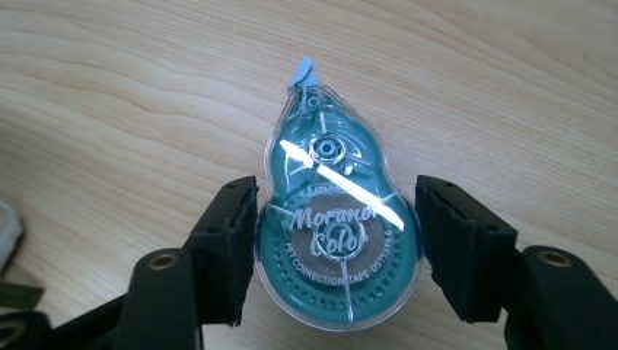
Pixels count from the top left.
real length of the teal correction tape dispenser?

0.058 m.

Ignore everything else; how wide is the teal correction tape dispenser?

0.039 m.

